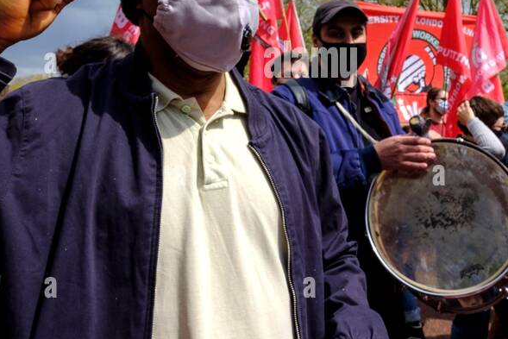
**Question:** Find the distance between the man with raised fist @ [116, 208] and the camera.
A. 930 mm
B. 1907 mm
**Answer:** A. 930 mm

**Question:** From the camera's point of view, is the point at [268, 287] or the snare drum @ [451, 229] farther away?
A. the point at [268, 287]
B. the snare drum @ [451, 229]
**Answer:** B. the snare drum @ [451, 229]

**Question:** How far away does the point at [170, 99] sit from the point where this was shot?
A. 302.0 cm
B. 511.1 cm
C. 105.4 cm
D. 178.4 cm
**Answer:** C. 105.4 cm

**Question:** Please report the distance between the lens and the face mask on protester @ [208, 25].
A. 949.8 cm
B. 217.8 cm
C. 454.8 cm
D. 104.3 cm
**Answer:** D. 104.3 cm

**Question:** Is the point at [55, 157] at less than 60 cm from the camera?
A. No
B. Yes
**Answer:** A. No

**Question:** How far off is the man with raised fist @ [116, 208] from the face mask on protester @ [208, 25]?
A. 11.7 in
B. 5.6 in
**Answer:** A. 11.7 in

